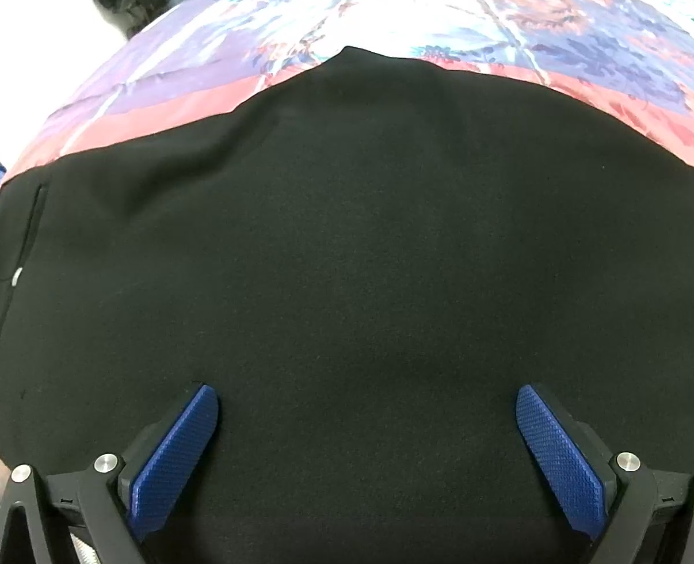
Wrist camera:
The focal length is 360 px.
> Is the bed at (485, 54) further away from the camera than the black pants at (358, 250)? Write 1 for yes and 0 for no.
1
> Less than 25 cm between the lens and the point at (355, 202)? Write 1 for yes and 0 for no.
1
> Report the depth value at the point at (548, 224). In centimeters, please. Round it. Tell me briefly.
The z-distance from the camera to the point at (548, 224) is 12 cm.
